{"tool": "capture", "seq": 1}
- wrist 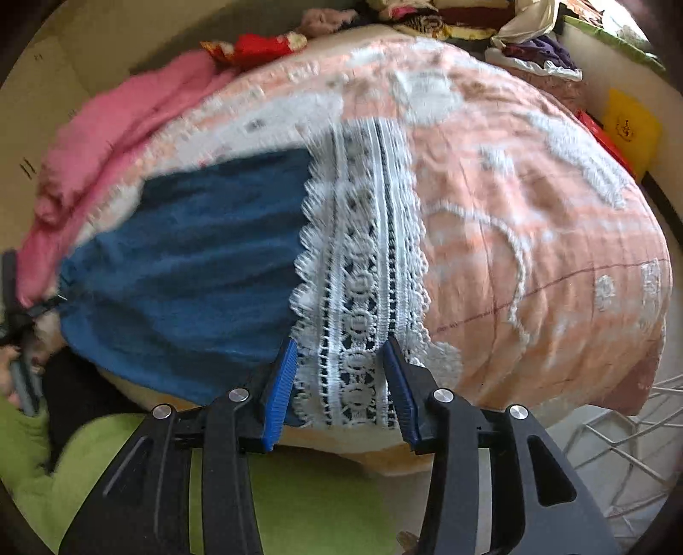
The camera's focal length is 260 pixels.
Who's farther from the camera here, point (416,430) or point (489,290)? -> point (489,290)
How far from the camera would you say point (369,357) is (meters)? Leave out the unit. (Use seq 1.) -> 0.129
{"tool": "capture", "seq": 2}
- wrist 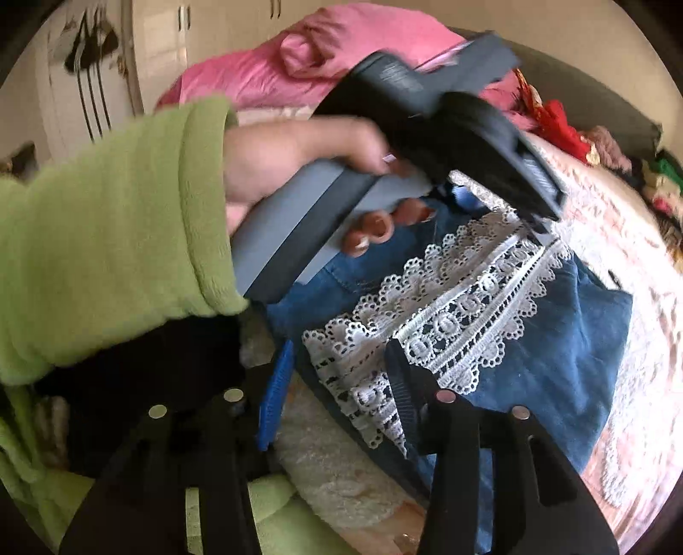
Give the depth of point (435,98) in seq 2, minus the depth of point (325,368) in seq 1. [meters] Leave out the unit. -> -0.053
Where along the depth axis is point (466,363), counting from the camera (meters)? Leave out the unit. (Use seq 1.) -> 0.128
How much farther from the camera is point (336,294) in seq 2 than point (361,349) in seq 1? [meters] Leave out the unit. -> 0.024
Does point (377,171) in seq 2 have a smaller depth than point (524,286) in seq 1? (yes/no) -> Yes
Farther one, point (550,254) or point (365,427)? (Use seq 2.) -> point (550,254)
